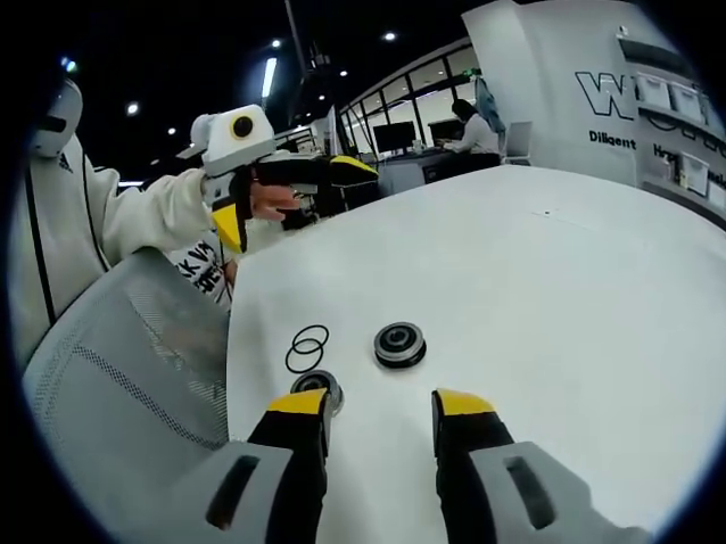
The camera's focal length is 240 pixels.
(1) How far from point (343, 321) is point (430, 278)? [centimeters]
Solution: About 12 centimetres
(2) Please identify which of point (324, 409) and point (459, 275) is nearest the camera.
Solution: Point (324, 409)
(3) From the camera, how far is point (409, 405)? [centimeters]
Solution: About 15 centimetres
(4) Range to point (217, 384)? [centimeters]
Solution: About 22 centimetres
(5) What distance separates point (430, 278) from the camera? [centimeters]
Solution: About 29 centimetres
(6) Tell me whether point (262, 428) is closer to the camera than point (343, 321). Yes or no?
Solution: Yes
